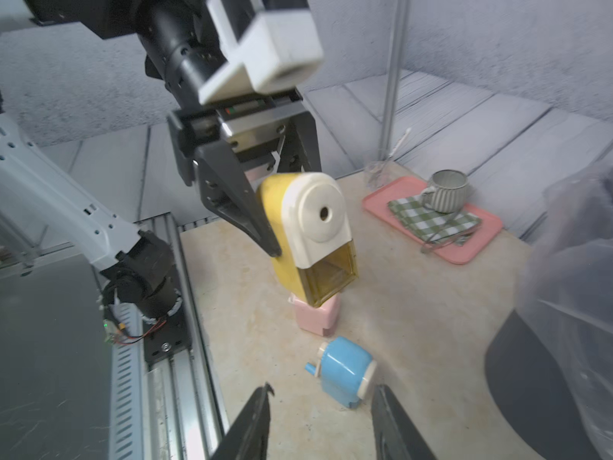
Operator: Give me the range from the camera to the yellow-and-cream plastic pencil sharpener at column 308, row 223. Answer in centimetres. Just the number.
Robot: 15.2
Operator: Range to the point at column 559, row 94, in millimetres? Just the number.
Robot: 465
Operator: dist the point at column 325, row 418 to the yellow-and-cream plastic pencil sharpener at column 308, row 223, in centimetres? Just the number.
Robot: 31.0
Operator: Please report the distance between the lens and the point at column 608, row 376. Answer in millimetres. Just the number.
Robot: 162
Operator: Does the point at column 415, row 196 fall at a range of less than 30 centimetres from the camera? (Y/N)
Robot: N.
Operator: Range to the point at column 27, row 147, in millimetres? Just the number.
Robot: 339
